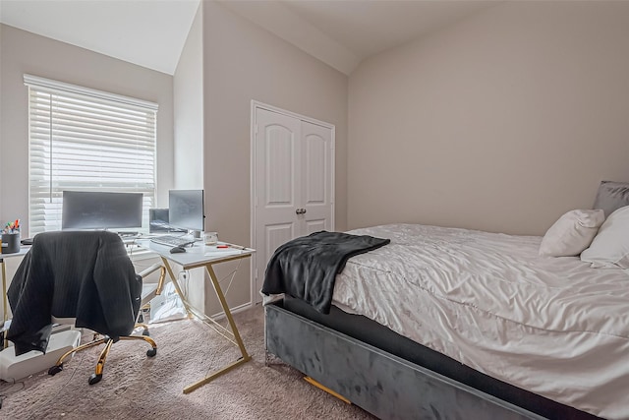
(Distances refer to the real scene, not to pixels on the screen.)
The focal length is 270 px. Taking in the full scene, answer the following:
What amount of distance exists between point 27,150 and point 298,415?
2964mm

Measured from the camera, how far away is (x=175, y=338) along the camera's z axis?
2.16m

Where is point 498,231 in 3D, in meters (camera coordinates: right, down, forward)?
(1.83, 0.21, 2.70)

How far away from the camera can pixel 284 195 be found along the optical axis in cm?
312

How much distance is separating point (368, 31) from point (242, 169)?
2142mm

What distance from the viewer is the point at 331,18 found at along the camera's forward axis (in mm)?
2904

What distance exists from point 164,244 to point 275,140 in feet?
5.11

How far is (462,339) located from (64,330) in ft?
8.80

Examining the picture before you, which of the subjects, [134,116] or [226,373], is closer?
[226,373]

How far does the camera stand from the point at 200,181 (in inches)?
98.5

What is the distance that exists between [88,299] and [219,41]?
7.59 ft

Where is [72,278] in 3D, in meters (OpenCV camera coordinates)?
(-1.37, 0.39, 1.54)

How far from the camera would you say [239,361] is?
184 centimetres

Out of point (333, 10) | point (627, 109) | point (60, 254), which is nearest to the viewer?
point (60, 254)

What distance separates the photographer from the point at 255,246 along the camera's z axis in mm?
2842

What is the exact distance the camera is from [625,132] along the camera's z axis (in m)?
2.11

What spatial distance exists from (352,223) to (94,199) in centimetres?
295

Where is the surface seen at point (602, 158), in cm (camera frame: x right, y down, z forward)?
(232, -41, 219)

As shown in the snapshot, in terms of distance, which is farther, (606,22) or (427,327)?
(606,22)

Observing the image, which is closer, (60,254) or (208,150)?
(60,254)

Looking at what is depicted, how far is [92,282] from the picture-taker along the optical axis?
5.12ft

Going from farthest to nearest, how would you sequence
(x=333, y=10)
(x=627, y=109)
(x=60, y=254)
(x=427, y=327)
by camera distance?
(x=333, y=10), (x=627, y=109), (x=60, y=254), (x=427, y=327)

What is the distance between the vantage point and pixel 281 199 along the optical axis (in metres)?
3.09
